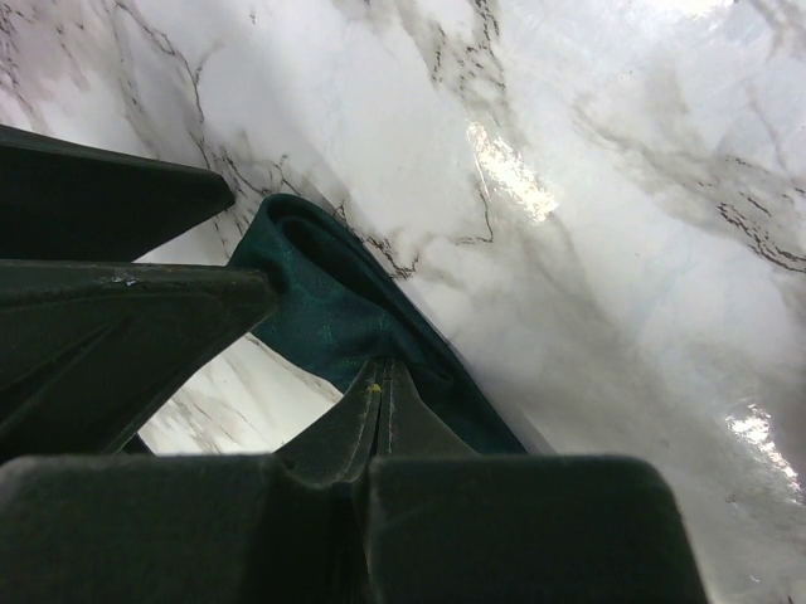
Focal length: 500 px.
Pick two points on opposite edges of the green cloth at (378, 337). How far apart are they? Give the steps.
True size ≈ 3.5 cm
Edge pixels: (329, 380), (414, 308)
Apparent size = sqrt((414 - 329)^2 + (380 - 308)^2) = 111 px
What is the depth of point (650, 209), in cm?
10.6
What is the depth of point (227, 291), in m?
0.12
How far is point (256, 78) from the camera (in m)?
0.15
